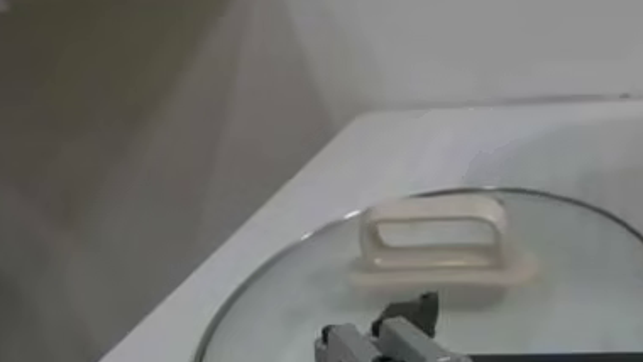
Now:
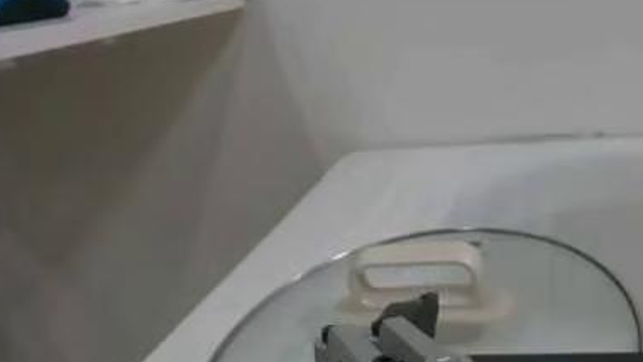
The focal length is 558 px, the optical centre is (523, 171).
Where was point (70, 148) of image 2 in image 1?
[78, 104]
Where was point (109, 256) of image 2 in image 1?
[121, 216]
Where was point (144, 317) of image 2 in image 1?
[158, 278]
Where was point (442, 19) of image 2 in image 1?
out of view
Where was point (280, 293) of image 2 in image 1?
[288, 252]
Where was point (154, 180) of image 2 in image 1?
[164, 138]
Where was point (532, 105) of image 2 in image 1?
[554, 62]
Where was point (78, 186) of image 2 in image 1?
[88, 145]
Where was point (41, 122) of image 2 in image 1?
[48, 78]
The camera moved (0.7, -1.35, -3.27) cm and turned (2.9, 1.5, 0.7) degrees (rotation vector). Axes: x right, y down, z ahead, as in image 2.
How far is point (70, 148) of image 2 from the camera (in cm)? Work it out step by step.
Same point in image 1: (78, 104)
Lens distortion: too large to triangulate
Estimated depth ≈ 78.8 cm
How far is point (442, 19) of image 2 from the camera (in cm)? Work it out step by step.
Same point in image 1: out of view, so can't triangulate
Estimated depth ≈ 67.0 cm
